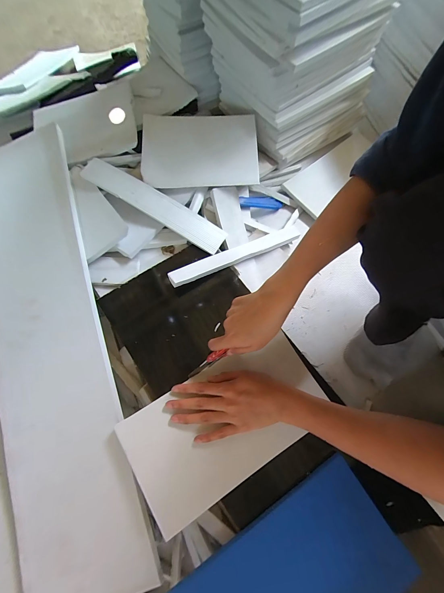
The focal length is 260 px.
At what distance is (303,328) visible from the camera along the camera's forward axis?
51.2 cm

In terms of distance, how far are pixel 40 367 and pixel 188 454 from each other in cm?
27.5

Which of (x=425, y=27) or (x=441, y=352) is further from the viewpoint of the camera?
(x=425, y=27)

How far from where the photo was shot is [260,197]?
0.590 meters

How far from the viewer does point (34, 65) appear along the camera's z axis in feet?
2.665

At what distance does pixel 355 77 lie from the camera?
1.848 feet

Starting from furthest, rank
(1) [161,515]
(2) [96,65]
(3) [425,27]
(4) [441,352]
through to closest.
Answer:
1. (2) [96,65]
2. (3) [425,27]
3. (4) [441,352]
4. (1) [161,515]

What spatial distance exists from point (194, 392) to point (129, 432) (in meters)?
0.103

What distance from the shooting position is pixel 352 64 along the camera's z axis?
539 mm

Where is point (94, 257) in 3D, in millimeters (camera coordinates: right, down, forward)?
(-226, -68, 469)

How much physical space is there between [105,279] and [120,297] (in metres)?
0.048

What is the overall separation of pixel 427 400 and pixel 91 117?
873mm

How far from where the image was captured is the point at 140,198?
0.479 meters

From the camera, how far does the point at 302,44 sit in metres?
0.408

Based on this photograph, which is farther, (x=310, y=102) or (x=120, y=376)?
(x=310, y=102)

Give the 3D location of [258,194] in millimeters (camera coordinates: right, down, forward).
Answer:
(82, -230, 597)

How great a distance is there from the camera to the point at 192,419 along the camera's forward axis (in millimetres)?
374

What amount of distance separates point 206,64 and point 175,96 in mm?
104

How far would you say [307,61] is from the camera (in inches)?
17.09

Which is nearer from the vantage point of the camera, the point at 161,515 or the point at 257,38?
the point at 161,515

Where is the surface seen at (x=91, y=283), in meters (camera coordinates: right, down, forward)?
(-0.229, -0.023, 0.464)

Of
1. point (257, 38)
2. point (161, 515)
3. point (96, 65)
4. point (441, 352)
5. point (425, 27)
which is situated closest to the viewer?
point (161, 515)

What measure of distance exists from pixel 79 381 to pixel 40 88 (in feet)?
2.598
